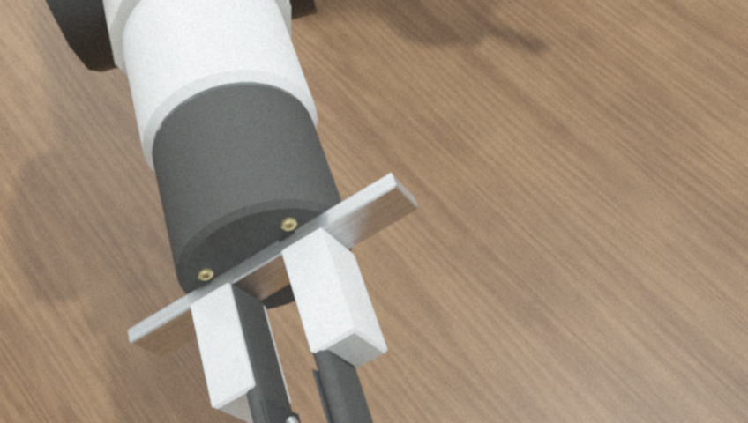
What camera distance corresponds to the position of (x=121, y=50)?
1.243 feet

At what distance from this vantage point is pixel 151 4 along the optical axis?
1.162 feet

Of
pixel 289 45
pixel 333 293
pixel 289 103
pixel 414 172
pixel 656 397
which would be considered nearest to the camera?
pixel 333 293

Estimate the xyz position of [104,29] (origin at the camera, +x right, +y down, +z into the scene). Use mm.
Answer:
(-116, -79, 397)

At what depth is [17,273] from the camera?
60.4 cm

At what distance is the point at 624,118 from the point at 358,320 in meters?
0.37

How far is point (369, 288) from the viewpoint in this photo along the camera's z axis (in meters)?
0.56

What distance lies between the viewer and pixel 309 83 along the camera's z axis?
65.2 cm

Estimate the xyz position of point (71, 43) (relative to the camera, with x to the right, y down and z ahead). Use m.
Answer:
(-0.131, -0.073, 0.399)

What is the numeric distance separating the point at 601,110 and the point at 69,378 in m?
0.38

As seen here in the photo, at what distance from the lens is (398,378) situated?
0.53 meters

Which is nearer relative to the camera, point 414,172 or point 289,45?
point 289,45

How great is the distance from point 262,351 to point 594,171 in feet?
1.12

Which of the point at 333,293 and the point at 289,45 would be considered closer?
the point at 333,293

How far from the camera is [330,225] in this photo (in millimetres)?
298

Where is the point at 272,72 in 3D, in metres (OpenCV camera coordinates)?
(-0.037, -0.050, 0.331)

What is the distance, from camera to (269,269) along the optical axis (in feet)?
1.01

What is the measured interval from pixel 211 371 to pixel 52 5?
186mm

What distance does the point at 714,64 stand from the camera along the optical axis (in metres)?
0.61

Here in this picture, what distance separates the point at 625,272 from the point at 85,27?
0.33 metres

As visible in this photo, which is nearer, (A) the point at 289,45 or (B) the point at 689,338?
(A) the point at 289,45

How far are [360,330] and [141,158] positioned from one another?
402 millimetres

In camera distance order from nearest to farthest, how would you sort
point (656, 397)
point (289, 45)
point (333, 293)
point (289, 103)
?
point (333, 293), point (289, 103), point (289, 45), point (656, 397)
